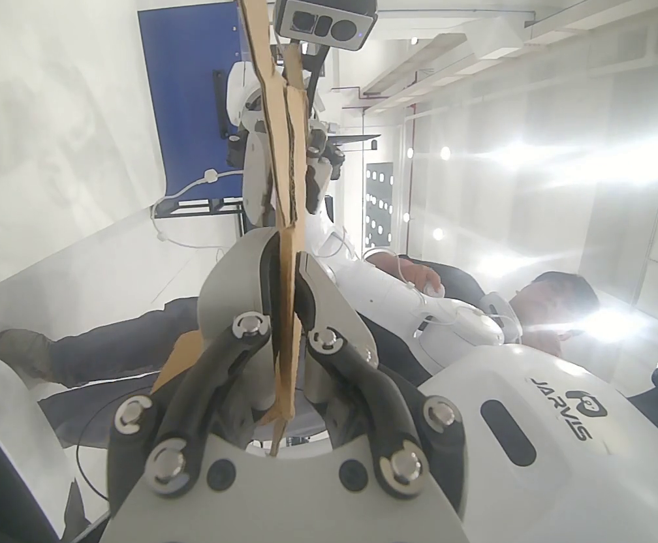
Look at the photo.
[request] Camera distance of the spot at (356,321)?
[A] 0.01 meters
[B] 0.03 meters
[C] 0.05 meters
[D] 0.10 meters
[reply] D
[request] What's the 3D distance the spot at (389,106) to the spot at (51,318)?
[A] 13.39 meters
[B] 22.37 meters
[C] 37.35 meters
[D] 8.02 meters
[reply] D
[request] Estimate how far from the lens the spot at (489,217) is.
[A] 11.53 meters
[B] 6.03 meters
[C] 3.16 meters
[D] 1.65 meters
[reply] B
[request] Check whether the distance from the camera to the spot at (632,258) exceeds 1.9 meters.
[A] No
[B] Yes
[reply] B
